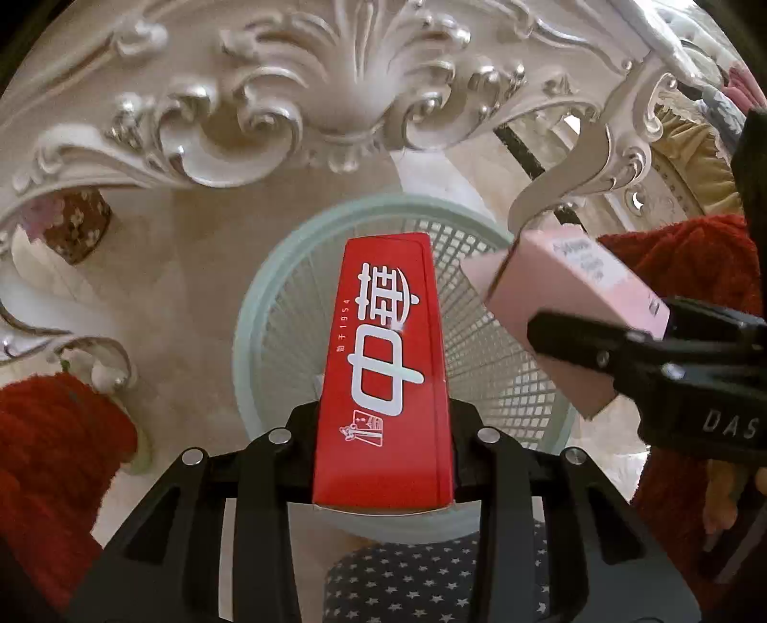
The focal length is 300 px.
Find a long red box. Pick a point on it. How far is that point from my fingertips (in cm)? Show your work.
Where the fingertips would meet: at (381, 388), depth ≈ 13.1 cm
Long red box: at (386, 364), depth ≈ 8.1 cm
Ahead = object depth - fingertip depth = 8.1 - 13.1 = -5.0 cm
Right of the fingertips ≈ 0.1 cm
Down from the fingertips ≈ -2.0 cm
Straight-line distance = √(ahead² + right² + down²) = √((-5.0)² + 0.1² + (-2.0)²) = 5.4 cm
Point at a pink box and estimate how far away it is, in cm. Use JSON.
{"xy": [566, 297], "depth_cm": 9.6}
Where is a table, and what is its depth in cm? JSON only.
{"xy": [307, 96], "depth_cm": 11.3}
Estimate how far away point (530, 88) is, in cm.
15.6
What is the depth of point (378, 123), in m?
0.146
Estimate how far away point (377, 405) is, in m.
0.074
